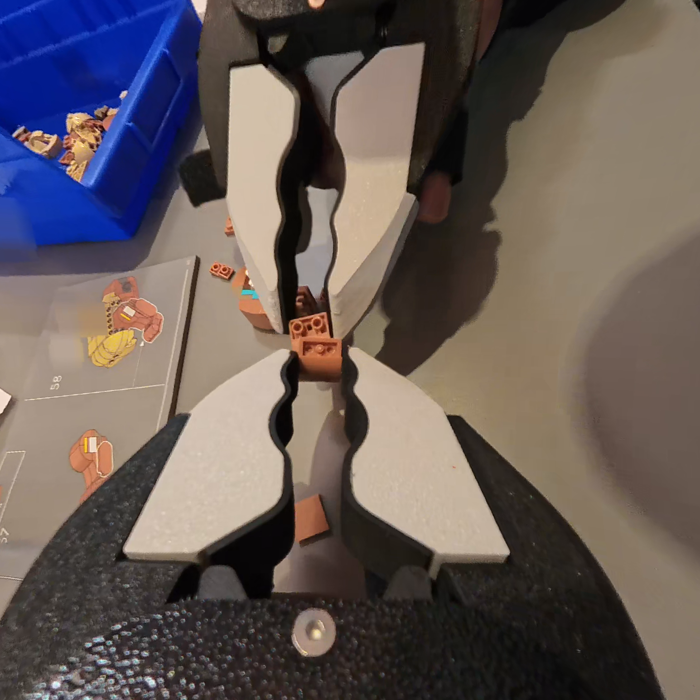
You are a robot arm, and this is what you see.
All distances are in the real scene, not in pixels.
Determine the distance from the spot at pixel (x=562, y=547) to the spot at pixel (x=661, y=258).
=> 16.3 centimetres.
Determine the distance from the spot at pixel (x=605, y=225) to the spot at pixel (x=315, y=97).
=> 14.3 centimetres.
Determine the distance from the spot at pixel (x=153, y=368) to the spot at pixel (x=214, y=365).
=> 4.0 centimetres.
